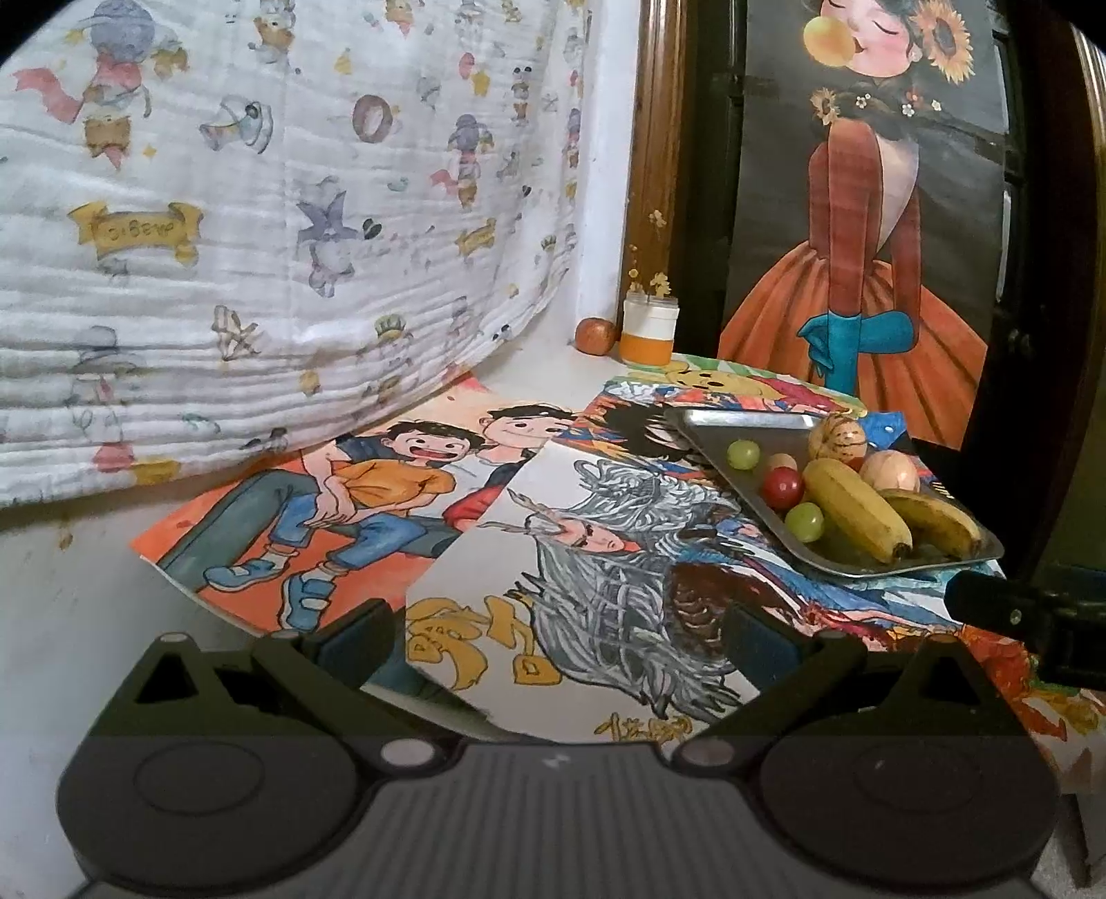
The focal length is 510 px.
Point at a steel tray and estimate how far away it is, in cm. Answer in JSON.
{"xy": [751, 426], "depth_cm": 50.0}
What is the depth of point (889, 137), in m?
0.682
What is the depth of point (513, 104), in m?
0.391
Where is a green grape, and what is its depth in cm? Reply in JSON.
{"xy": [804, 519], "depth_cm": 28.5}
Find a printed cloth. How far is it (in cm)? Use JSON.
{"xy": [270, 220], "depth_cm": 21.6}
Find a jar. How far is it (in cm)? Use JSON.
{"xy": [647, 317], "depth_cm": 69.8}
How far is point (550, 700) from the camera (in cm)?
15.4
